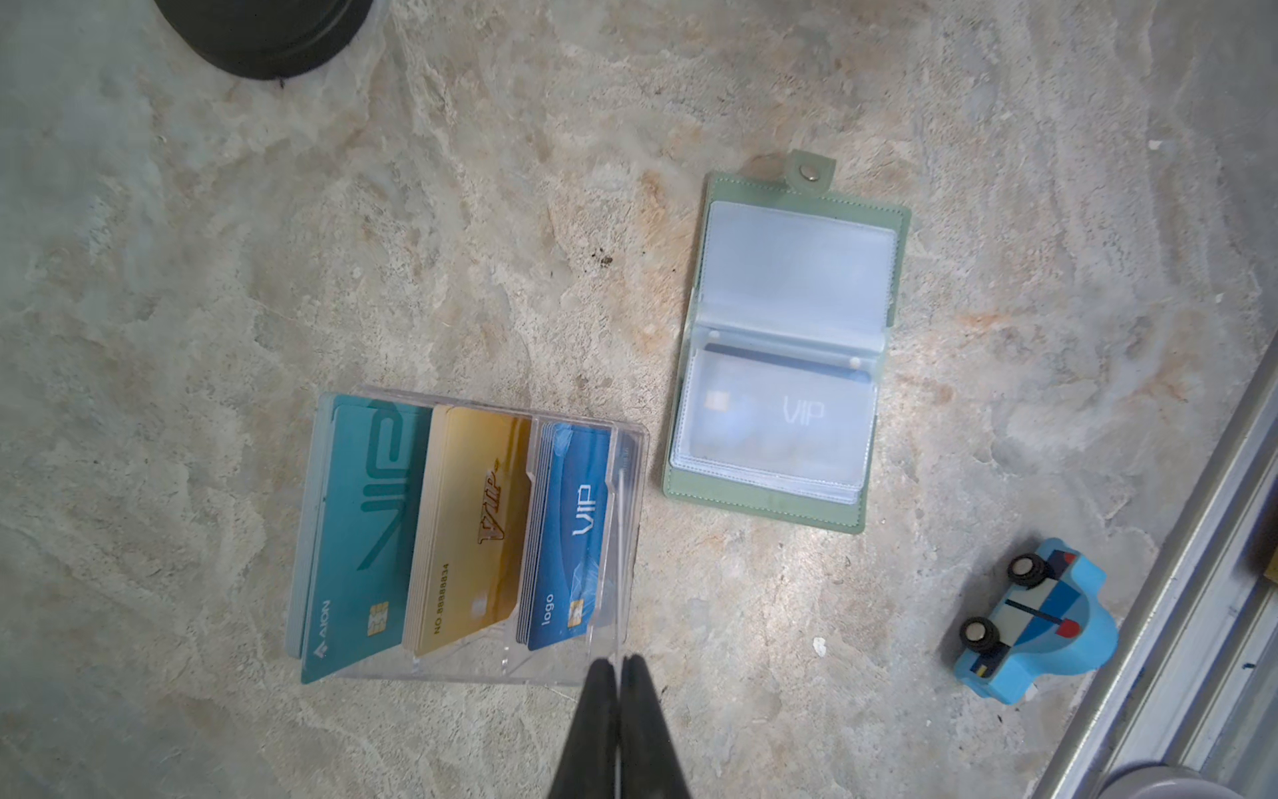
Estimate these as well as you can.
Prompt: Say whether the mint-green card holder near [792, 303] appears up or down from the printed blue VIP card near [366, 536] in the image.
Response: up

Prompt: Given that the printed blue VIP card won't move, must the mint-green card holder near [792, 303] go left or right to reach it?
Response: left

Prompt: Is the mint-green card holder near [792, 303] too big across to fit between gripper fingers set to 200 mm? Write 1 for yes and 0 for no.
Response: 0

